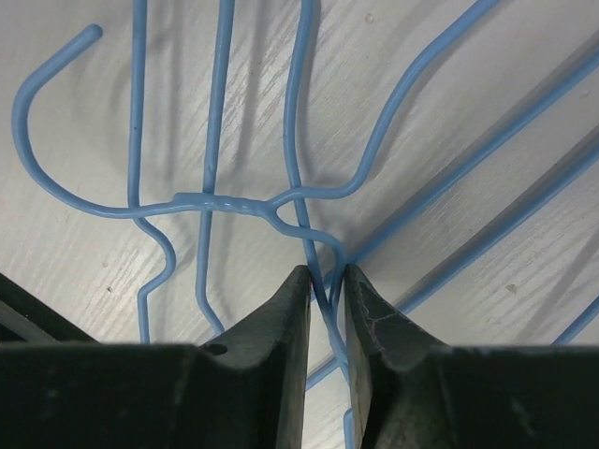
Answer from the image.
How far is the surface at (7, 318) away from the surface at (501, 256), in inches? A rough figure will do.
9in.
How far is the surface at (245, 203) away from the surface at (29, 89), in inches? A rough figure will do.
4in.
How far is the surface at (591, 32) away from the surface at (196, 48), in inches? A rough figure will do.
5in.
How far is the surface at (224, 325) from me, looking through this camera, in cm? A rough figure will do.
18cm.
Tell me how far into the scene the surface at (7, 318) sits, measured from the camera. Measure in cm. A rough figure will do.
21cm.
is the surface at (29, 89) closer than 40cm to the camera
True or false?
True.
